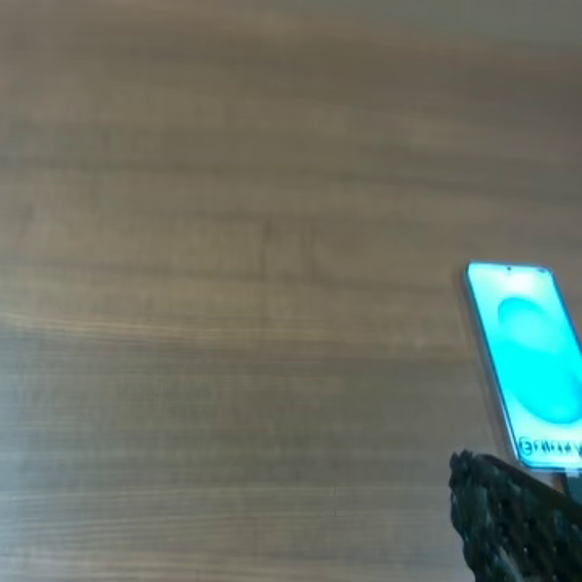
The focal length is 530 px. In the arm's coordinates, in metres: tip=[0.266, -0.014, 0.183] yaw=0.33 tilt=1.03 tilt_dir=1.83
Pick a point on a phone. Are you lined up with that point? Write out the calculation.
Phone: pixel (555, 414)
Spot straight below the gripper: (169, 571)
Error right in the image ≈ 0.237 m
Error up in the image ≈ 0.090 m
Image right, in the arm's axes = (cos(yaw), sin(yaw)) = (cos(0.33), sin(0.33)) = (0.946, 0.324)
Image up, in the arm's axes = (-sin(yaw), cos(yaw)) = (-0.324, 0.946)
Move = error right × image right + error up × image up = 0.237 × (0.946, 0.324) + 0.090 × (-0.324, 0.946) = (0.195, 0.162) m
Target = tip + move = (0.266, -0.014) + (0.195, 0.162) = (0.461, 0.148) m
Length of the move = √(0.195² + 0.162²) = 0.254 m
Lined up (within 0.02 m)? 0.254 ≥ 0.02, so no
